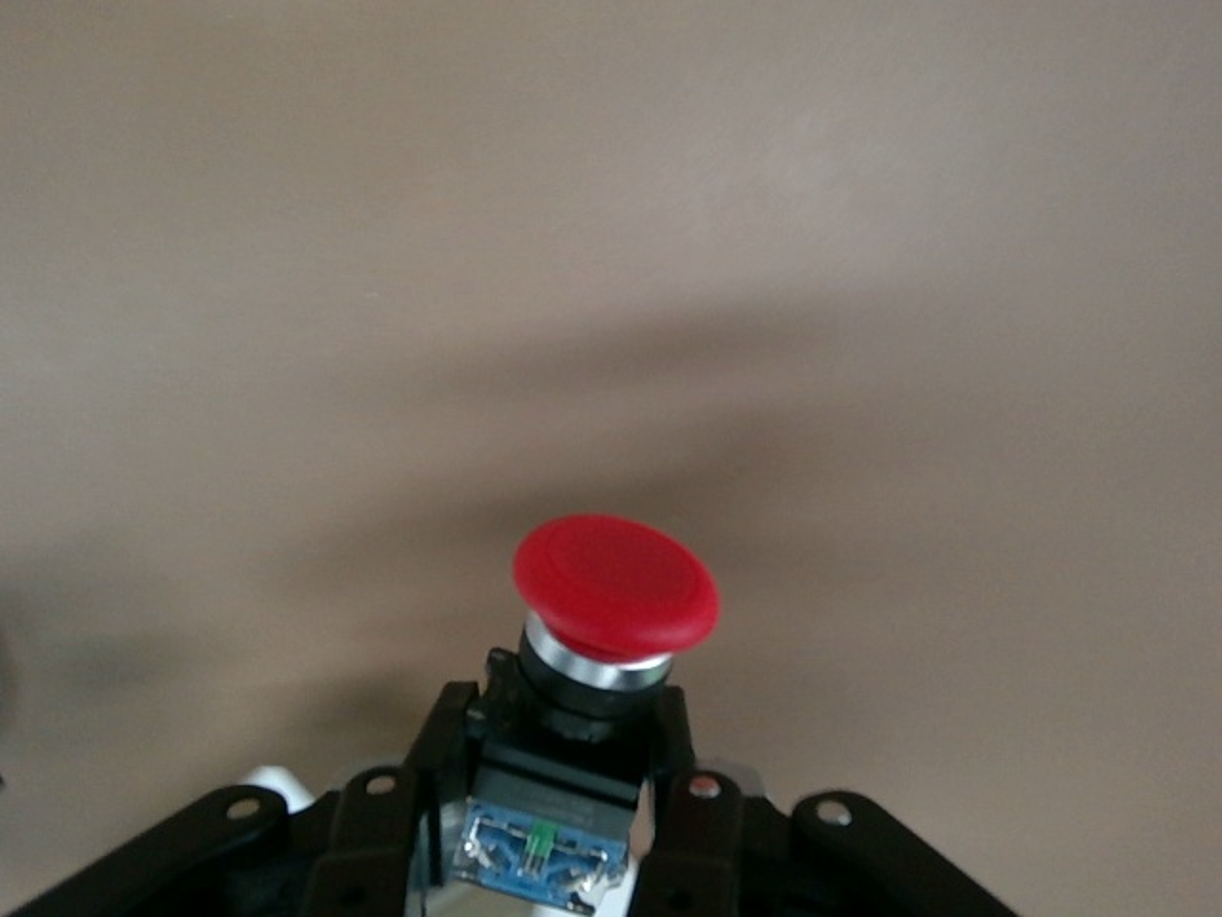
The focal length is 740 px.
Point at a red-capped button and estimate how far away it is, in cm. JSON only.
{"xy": [617, 591], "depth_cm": 13.8}
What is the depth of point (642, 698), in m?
0.14
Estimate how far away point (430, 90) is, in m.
0.38
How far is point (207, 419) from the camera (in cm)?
44.7
